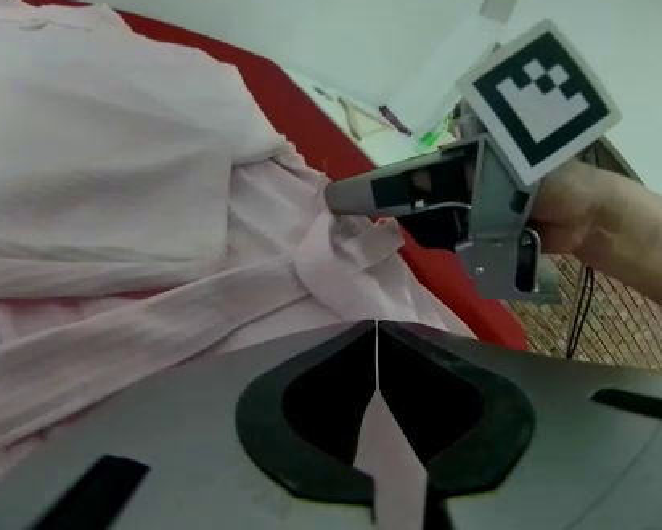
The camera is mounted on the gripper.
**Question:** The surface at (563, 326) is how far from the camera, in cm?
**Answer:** ~107.4 centimeters

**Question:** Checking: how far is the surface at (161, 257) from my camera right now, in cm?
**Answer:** ~10.8 centimeters

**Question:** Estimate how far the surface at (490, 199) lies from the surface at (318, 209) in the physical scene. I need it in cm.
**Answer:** ~14.3 centimeters

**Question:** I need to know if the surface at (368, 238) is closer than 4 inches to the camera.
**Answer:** no

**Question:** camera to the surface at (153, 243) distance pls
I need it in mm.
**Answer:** ~109 millimeters

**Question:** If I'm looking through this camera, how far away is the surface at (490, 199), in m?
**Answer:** ~0.102 meters

